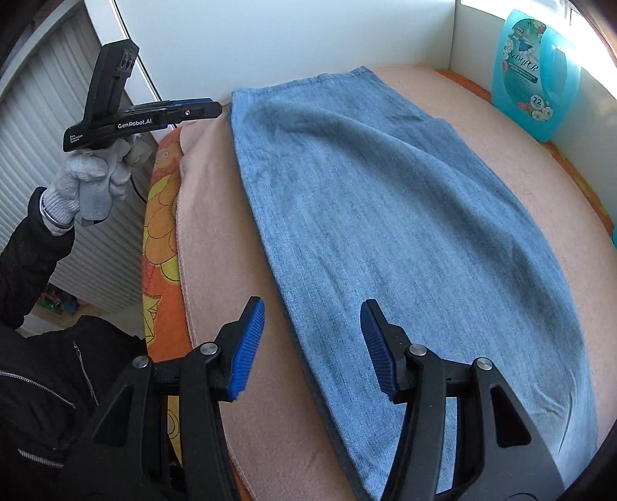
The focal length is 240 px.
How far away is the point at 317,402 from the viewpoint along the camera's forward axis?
0.403ft

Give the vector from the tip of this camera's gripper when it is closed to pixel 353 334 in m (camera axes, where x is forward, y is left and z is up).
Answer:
(0.011, -0.026, -0.019)

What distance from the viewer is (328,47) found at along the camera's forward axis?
31.1cm

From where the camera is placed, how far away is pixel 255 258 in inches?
7.02

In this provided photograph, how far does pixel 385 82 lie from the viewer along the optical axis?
313mm

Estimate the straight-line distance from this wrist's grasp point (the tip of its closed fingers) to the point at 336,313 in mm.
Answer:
25

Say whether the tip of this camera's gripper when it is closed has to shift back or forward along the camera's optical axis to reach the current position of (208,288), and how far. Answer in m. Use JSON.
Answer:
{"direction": "forward", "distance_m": 0.041}

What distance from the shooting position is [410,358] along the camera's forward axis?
7.1 cm

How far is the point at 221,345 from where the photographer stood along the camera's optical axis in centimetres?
8.2

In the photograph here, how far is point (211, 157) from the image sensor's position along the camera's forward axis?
0.822ft

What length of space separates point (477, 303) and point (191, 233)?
240 millimetres

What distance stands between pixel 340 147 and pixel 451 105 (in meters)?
0.226

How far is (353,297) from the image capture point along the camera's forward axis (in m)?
0.151

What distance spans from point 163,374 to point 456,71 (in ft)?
2.225

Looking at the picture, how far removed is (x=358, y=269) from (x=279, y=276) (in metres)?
0.054

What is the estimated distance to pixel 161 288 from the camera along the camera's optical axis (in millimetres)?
175

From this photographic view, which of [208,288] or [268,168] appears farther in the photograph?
[268,168]

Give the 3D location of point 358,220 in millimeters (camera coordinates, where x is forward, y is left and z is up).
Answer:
(180, -37, 20)

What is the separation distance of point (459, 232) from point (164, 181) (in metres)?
0.318

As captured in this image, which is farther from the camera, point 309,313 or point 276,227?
point 276,227

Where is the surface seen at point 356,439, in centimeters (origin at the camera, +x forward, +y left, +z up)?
(10.5, -2.8, -11.5)

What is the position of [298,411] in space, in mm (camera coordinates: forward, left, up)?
(123, 8, -103)

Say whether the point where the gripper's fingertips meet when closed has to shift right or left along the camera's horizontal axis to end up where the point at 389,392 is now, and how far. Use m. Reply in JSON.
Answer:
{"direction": "right", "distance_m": 0.025}

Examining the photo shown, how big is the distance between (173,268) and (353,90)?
1.080 feet

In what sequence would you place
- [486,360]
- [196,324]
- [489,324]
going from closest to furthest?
[486,360] → [489,324] → [196,324]

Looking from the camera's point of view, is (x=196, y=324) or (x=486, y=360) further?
(x=196, y=324)

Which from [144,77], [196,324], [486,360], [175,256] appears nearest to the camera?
[486,360]
